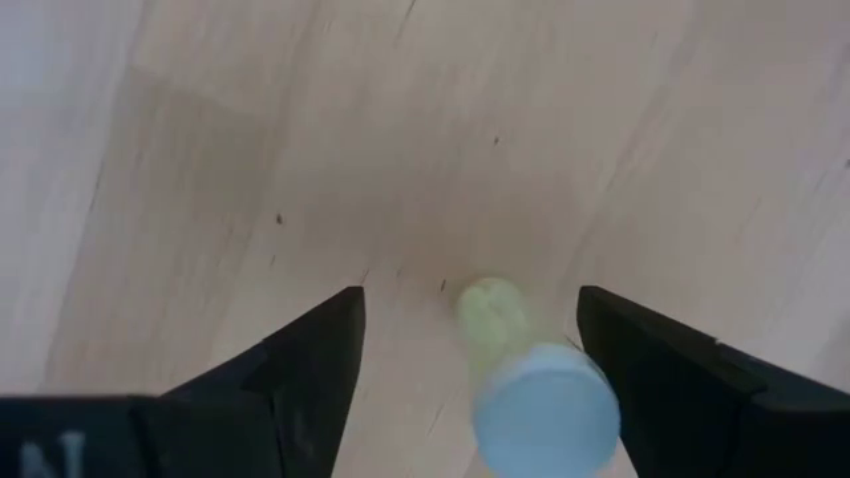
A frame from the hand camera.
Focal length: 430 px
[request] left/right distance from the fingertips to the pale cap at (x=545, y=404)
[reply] Something like 11 millimeters to the right.
